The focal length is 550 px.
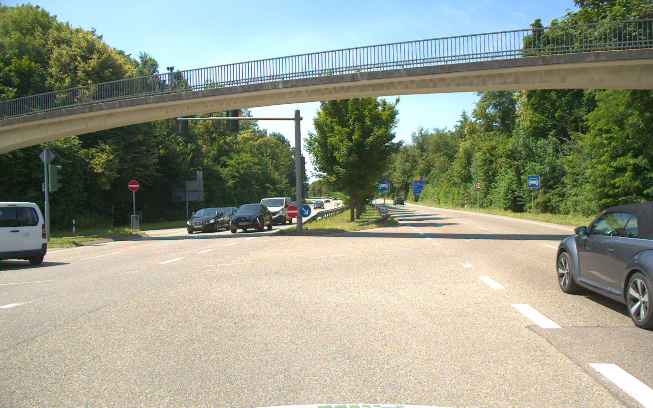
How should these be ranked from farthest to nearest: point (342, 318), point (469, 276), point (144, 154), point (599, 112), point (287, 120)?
1. point (144, 154)
2. point (599, 112)
3. point (287, 120)
4. point (469, 276)
5. point (342, 318)

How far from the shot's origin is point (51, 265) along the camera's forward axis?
15.9m

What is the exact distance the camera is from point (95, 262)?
1611 cm

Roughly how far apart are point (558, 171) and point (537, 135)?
12.8 feet

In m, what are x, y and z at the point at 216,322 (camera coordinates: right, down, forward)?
(-1.49, 1.50, 7.08)

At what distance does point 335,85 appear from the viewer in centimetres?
2291

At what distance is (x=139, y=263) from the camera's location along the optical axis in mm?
15004

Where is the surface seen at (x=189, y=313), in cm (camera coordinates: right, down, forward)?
(-198, 151, 766)

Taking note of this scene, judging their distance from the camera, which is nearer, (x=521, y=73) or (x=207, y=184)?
(x=521, y=73)

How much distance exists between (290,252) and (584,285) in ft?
31.0

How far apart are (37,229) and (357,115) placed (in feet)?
70.7

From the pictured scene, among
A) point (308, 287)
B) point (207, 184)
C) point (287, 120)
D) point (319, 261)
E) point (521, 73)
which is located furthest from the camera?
point (207, 184)

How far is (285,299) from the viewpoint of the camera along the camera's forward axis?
874 centimetres

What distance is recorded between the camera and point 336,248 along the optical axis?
17867mm

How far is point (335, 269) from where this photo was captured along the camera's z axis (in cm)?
1235

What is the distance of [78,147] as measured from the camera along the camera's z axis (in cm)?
4003

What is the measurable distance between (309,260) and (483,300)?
652cm

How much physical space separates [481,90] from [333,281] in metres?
13.9

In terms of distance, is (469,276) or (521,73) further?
(521,73)

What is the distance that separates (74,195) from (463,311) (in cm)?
3803

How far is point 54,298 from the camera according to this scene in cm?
944

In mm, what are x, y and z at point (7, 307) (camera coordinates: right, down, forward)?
(-5063, 1595, 8587)

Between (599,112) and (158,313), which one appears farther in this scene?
(599,112)
